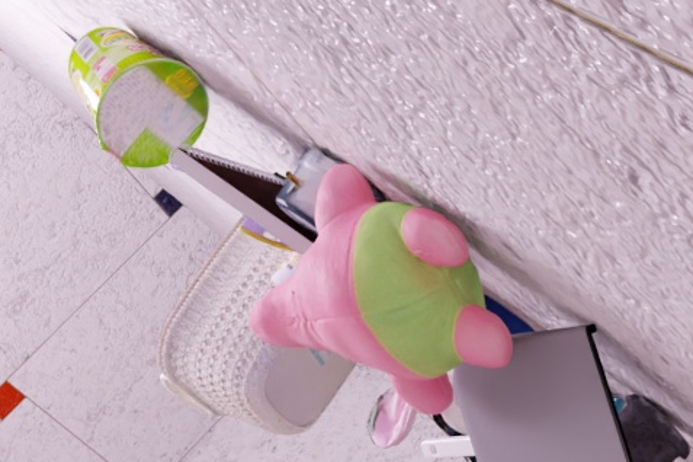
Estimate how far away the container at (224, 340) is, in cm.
141.5
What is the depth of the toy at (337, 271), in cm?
93.8
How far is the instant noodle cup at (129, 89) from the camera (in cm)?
113.1
